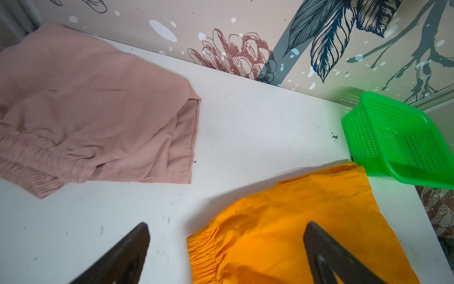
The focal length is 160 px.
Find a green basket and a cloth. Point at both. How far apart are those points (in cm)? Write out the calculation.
Green basket: pixel (398, 145), depth ≈ 61.9 cm
Cloth: pixel (100, 114), depth ≈ 27.6 cm
Offset in the image plane ≈ 88.7 cm
Depth offset = 61.9 − 27.6 = 34.3 cm
Distance = √(offset in the image plane² + depth offset²) = √(88.7² + 34.3²) = 95.1 cm
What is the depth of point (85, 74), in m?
0.30
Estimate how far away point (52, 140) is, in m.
0.23
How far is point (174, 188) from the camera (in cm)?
30.5
